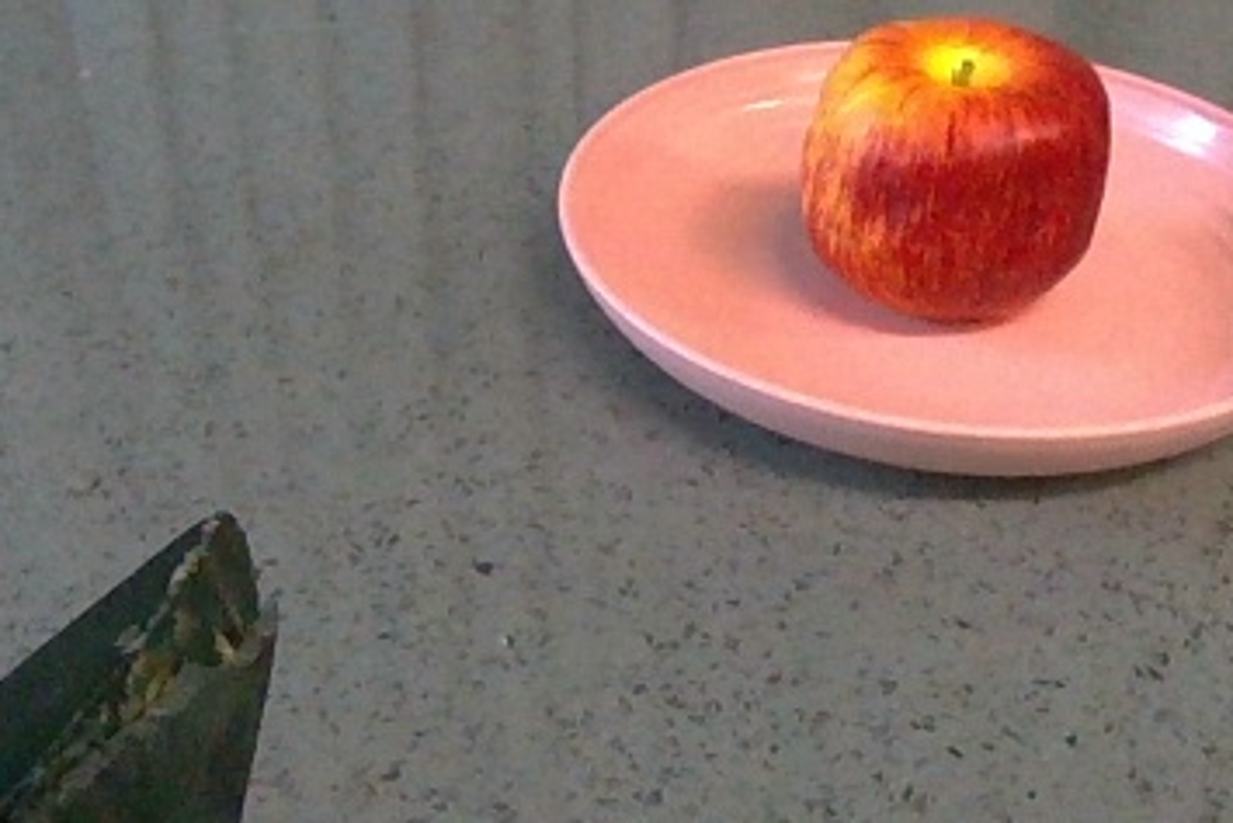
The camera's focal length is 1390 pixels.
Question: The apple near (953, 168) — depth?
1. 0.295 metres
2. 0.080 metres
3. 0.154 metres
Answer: 1

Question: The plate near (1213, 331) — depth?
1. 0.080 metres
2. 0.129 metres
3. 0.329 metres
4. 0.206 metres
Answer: 3

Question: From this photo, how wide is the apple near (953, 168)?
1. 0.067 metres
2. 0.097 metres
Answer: 1

